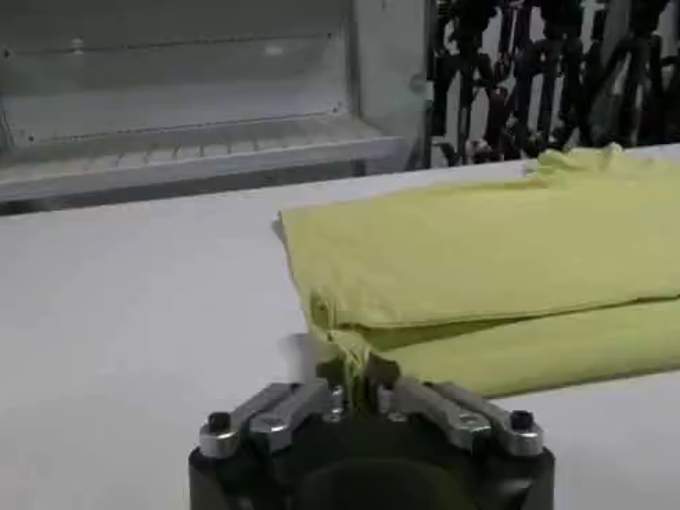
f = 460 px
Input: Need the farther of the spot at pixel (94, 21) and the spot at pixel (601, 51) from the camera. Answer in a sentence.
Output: The spot at pixel (601, 51) sits farther back.
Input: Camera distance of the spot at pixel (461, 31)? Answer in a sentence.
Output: It's roughly 3.7 feet from the lens.
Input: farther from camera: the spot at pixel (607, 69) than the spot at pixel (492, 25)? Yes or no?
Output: Yes.
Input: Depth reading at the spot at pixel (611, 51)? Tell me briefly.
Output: Looks like 4.4 feet.
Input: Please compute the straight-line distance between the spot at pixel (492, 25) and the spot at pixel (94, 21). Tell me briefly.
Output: Roughly 3.0 feet in a straight line.
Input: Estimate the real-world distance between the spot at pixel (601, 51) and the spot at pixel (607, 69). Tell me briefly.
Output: Straight line: 0.2 feet.
